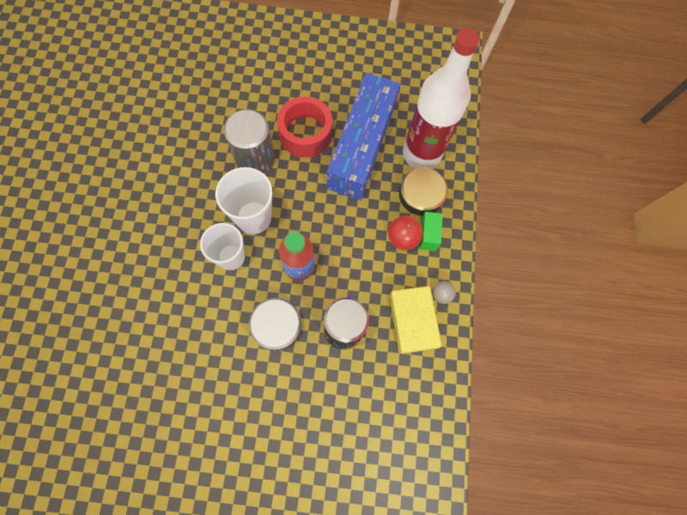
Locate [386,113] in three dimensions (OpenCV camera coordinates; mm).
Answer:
(76, -258, 841)

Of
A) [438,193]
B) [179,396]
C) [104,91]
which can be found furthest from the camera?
[104,91]

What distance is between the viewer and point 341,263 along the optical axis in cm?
83.2

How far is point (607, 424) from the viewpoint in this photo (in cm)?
150.4

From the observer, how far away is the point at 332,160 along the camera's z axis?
81.0 centimetres

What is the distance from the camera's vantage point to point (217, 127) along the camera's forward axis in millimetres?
901

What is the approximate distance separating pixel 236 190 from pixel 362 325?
0.324 m

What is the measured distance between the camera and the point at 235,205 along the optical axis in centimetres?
82.7

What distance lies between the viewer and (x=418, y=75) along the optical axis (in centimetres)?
95.1

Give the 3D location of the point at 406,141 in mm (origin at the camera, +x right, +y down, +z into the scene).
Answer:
(116, -213, 859)

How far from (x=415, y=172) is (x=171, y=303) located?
487 mm

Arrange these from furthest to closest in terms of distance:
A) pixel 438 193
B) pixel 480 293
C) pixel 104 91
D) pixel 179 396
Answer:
1. pixel 480 293
2. pixel 104 91
3. pixel 438 193
4. pixel 179 396

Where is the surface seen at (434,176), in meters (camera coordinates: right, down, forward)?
(0.166, -0.147, 0.849)

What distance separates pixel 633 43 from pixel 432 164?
5.421ft

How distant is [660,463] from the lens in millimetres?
1476

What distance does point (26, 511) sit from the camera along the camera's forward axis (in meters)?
0.703

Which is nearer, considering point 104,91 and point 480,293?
point 104,91

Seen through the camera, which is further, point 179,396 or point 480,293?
point 480,293

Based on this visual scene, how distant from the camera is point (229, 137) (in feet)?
2.533

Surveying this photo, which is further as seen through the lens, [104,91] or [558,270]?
[558,270]

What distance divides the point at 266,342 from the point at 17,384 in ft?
1.335

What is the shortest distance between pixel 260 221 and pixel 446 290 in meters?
0.332

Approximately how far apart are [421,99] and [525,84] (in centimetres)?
135.9
